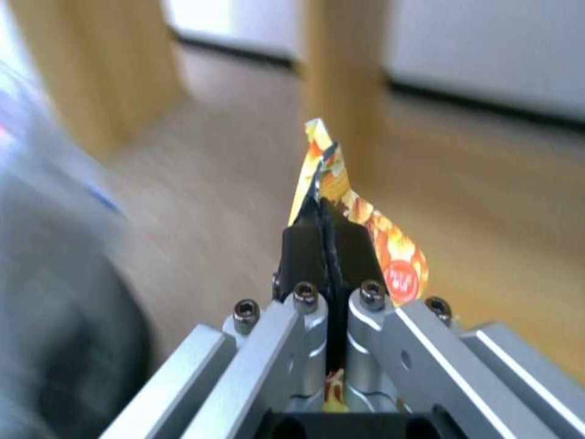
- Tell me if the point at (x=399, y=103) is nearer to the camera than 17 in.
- No
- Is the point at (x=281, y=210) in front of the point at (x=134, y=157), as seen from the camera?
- Yes
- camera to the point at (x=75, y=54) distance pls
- 27.5 in
